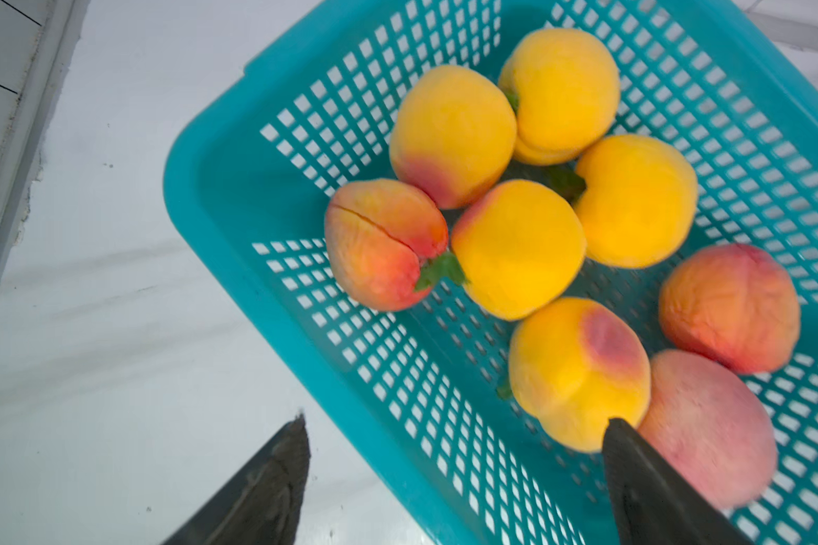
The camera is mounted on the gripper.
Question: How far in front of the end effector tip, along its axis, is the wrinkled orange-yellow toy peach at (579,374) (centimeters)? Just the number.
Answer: 7.0

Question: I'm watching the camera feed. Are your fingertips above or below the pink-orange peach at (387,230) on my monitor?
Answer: Below.

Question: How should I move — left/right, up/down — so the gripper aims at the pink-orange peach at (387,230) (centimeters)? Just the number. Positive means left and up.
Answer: [3.1, 0.8]

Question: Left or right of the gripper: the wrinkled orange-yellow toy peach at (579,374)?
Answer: right

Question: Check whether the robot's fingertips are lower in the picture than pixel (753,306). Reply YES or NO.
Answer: YES.

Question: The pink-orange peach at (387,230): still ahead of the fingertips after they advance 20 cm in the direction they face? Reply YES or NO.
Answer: NO.

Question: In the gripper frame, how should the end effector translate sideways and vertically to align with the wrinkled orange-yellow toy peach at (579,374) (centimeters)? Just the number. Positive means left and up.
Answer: [-6.8, -5.4]

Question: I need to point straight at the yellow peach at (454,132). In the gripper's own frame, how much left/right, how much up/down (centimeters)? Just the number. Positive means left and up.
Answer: [-0.3, 4.9]

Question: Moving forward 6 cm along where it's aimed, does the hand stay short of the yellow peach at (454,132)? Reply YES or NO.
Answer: YES.

